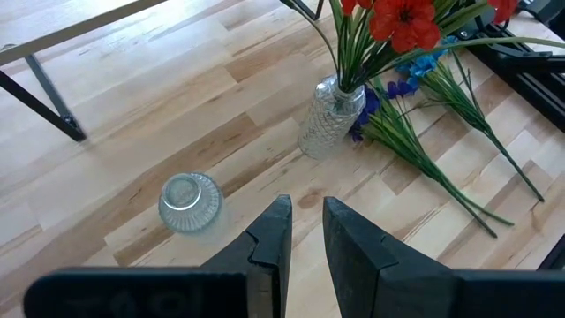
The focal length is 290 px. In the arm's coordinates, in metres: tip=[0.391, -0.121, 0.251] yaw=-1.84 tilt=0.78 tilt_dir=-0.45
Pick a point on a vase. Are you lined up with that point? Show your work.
Vase: pixel (336, 107)
Going straight down, the gripper lands at: (257, 261)
Error right in the image ≈ 0.064 m
Error up in the image ≈ 0.139 m
Image right, in the arm's axes = (cos(yaw), sin(yaw)) = (cos(-1.84), sin(-1.84)) = (-0.266, -0.964)
Image up, in the arm's axes = (-sin(yaw), cos(yaw)) = (0.964, -0.266)
Move = error right × image right + error up × image up = 0.064 × (-0.266, -0.964) + 0.139 × (0.964, -0.266) = (0.117, -0.099) m
Goal = tip + move = (0.391, -0.121) + (0.117, -0.099) = (0.508, -0.220) m
Distance to move = √(0.117² + (-0.099)²) = 0.153 m
Lined up (within 0.02 m)? 0.153 ≥ 0.02, so no
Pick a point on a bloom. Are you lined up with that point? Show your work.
Bloom: pixel (403, 18)
Going straight down, the gripper lands at: (257, 261)
Error right in the image ≈ 0.059 m
Error up in the image ≈ 0.116 m
Image right, in the arm's axes = (cos(yaw), sin(yaw)) = (cos(-1.84), sin(-1.84)) = (-0.266, -0.964)
Image up, in the arm's axes = (-sin(yaw), cos(yaw)) = (0.964, -0.266)
Move = error right × image right + error up × image up = 0.059 × (-0.266, -0.964) + 0.116 × (0.964, -0.266) = (0.096, -0.088) m
Goal = tip + move = (0.391, -0.121) + (0.096, -0.088) = (0.487, -0.209) m
Distance to move = √(0.096² + (-0.088)²) = 0.130 m
Lined up (within 0.02 m)? 0.130 ≥ 0.02, so no
